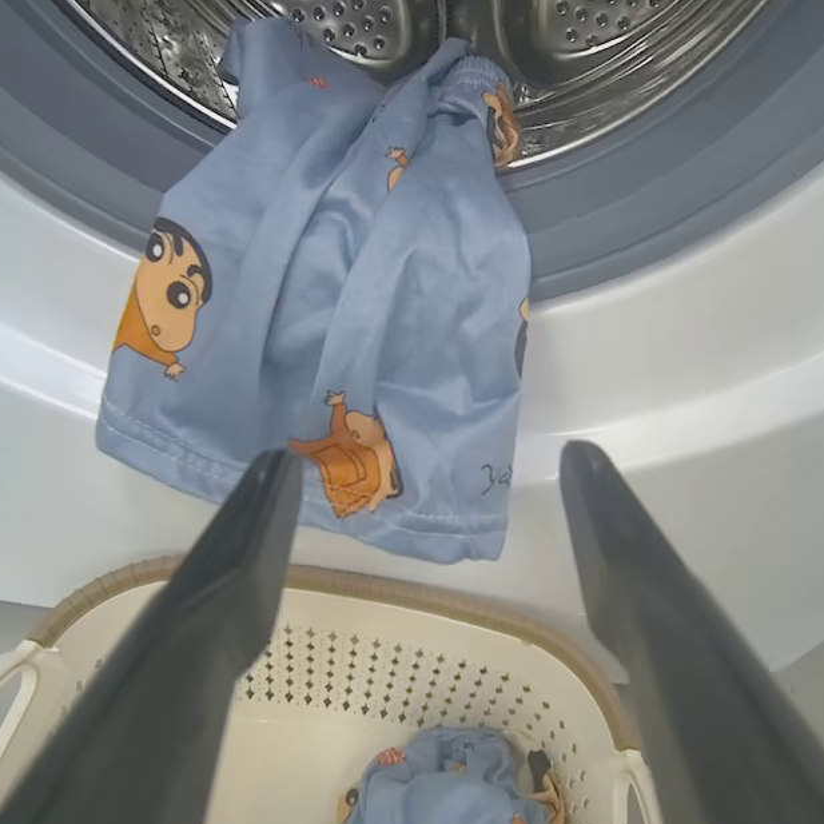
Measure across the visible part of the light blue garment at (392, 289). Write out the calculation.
Real size ≈ 11.8 cm
Edge pixels: (149, 241), (524, 316)
Size in the image = √((524 - 149)² + (316 - 241)²) = 382 px
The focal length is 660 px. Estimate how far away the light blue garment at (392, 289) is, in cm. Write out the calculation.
Distance = focal length × real size / size in the image = 660 × 11.8 / 382 = 20.4 cm
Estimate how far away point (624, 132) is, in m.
0.22
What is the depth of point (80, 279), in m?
0.23
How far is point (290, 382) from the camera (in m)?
0.21
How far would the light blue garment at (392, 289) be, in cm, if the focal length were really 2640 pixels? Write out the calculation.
Distance = focal length × real size / size in the image = 2640 × 11.8 / 382 = 81.5 cm
